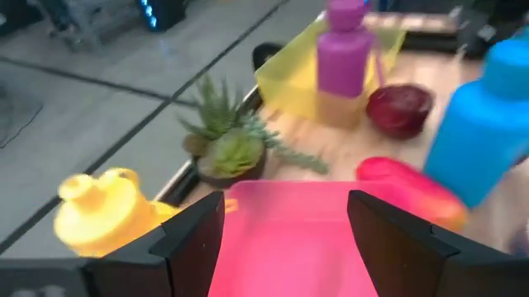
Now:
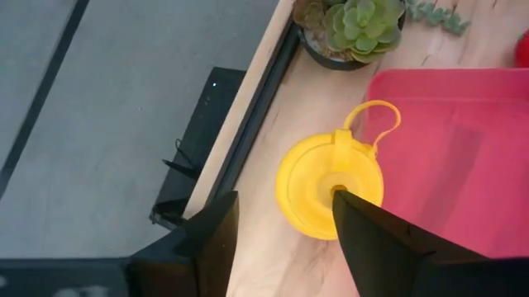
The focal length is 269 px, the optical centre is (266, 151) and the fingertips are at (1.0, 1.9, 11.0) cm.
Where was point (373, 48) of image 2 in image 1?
[235, 167]
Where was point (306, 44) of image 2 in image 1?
[197, 170]
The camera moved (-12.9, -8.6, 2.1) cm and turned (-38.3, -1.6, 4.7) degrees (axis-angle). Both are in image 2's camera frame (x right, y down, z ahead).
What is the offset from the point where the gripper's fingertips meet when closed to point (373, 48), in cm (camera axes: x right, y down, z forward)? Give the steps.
Same point in image 1: (235, 167)
Lens distortion: small
Without the rotation = (235, 167) rotated by (38.3, 1.6, -4.7) degrees = (230, -33)
Parallax in x = 230 - 373 = -143 px
Pixels from centre = 230 - 266 = -36 px
Depth = (focal length * move right - pixels from centre * move ahead) / parallax = (269 * (-12.9) - (-36) * 2.1) / (-143) = (-3470.1 - (-75.6)) / (-143) = -3394.5 / (-143) = 23.7 cm
Right of the camera = (x - centre x) * depth / focal length = (373 - 266) * 23.7 / 269 = 9.4 cm
Down from the camera = (y - centre y) * depth / focal length = (48 - 151) * 23.7 / 269 = -9.1 cm
Offset = (right, down, depth) - fingertips = (9.4, -9.1, 23.7) - (1.0, 1.9, 11.0) = (8.4, -11.0, 12.7) cm
Would the fingertips close on that exact spot? no
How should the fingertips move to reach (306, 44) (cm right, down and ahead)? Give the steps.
Same point in image 1: (197, 170)
Lens distortion: small
Without the rotation = (197, 170) rotated by (38.3, 1.6, -4.7) degrees = (186, -24)
Parallax in x = 186 - 306 = -120 px
Pixels from centre = 186 - 266 = -80 px
Depth = (focal length * move right - pixels from centre * move ahead) / parallax = (269 * (-12.9) - (-80) * 2.1) / (-120) = (-3470.1 - (-168)) / (-120) = -3302.1 / (-120) = 27.5 cm
Right of the camera = (x - centre x) * depth / focal length = (306 - 266) * 27.5 / 269 = 4.1 cm
Down from the camera = (y - centre y) * depth / focal length = (44 - 151) * 27.5 / 269 = -10.9 cm
Offset = (right, down, depth) - fingertips = (4.1, -10.9, 27.5) - (1.0, 1.9, 11.0) = (3.1, -12.8, 16.5) cm
Would the fingertips close on that exact spot? no
